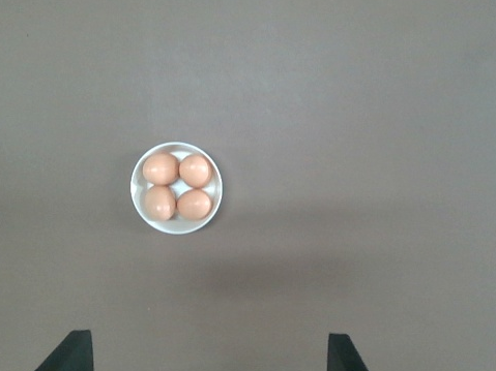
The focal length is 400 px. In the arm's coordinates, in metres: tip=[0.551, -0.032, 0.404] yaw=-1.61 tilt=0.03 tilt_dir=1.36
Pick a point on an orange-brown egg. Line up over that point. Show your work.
Orange-brown egg: pixel (195, 205)
Where the gripper would land: (238, 207)
Offset right in the image ≈ -0.055 m
Offset up in the image ≈ 0.009 m
Image right, in the arm's axes = (cos(yaw), sin(yaw)) = (cos(-1.61), sin(-1.61)) = (-0.039, -0.999)
Image up, in the arm's axes = (-sin(yaw), cos(yaw)) = (0.999, -0.039)
Move = offset right × image right + offset up × image up = -0.055 × (-0.039, -0.999) + 0.009 × (0.999, -0.039) = (0.011, 0.055) m
Target = tip + move = (0.551, -0.032) + (0.011, 0.055) = (0.562, 0.023) m
Distance to move = √(0.011² + 0.055²) = 0.056 m
Lined up already (within 0.02 m)? 0.056 ≥ 0.02, so no
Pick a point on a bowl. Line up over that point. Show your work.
Bowl: pixel (177, 225)
Where the gripper would land: (238, 207)
Offset right in the image ≈ -0.081 m
Offset up in the image ≈ -0.020 m
Image right, in the arm's axes = (cos(yaw), sin(yaw)) = (cos(-1.61), sin(-1.61)) = (-0.039, -0.999)
Image up, in the arm's axes = (-sin(yaw), cos(yaw)) = (0.999, -0.039)
Move = offset right × image right + offset up × image up = -0.081 × (-0.039, -0.999) + (-0.020) × (0.999, -0.039) = (-0.017, 0.082) m
Target = tip + move = (0.551, -0.032) + (-0.017, 0.082) = (0.534, 0.050) m
Distance to move = √((-0.017)² + 0.082²) = 0.084 m
Lined up already (within 0.02 m)? 0.084 ≥ 0.02, so no
